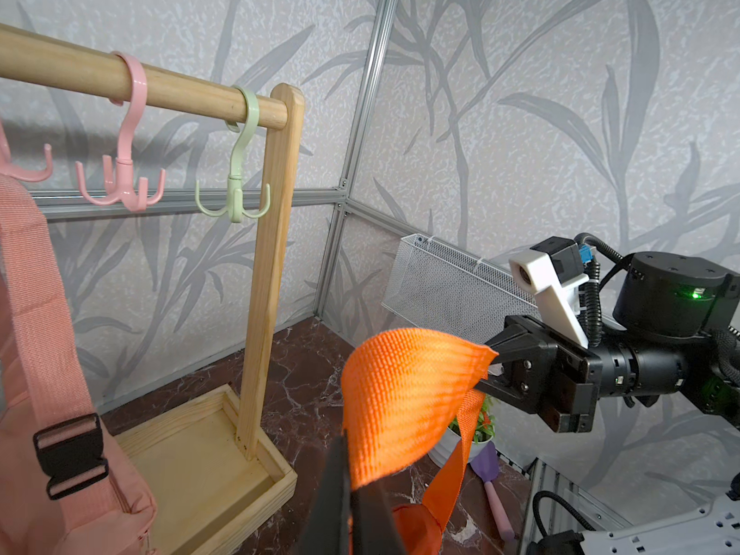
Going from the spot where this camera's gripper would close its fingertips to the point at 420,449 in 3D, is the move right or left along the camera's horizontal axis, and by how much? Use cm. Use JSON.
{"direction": "right", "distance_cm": 2.0}

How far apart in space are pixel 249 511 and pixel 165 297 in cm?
41.0

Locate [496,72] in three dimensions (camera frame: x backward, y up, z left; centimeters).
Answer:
(-67.9, 40.8, -26.7)

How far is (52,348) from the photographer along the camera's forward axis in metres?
0.244

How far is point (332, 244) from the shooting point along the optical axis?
38.84 inches

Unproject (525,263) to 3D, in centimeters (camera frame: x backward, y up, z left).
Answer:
(-27.4, 1.1, -13.1)

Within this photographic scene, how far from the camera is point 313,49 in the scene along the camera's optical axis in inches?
25.87

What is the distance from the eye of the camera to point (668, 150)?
0.570m

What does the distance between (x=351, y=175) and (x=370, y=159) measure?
68 millimetres

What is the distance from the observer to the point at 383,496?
0.228 feet

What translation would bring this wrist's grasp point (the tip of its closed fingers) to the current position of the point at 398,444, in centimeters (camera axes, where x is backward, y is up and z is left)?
(1.0, 0.8, -1.3)

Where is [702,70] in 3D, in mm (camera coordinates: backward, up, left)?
(-530, 310, -530)

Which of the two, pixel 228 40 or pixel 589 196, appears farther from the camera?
pixel 589 196

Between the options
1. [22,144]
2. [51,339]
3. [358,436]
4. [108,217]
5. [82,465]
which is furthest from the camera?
[108,217]

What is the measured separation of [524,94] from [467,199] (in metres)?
0.222

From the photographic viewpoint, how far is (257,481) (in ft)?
1.773

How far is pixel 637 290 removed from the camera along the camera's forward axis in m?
0.288

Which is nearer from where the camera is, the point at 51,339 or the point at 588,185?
the point at 51,339

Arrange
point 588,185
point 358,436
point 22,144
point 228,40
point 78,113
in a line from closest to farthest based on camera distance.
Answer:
point 358,436 → point 22,144 → point 78,113 → point 228,40 → point 588,185

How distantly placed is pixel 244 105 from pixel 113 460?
17.51 inches

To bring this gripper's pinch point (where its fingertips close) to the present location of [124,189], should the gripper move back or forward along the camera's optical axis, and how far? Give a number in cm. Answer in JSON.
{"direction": "forward", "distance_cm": 16.5}

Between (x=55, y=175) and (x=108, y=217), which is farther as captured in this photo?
(x=108, y=217)

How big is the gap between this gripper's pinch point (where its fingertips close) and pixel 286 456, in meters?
0.598

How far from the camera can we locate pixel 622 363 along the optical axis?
28.9 centimetres

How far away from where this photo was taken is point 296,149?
0.362m

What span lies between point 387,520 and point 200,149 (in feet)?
2.110

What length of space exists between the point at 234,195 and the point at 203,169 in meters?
0.302
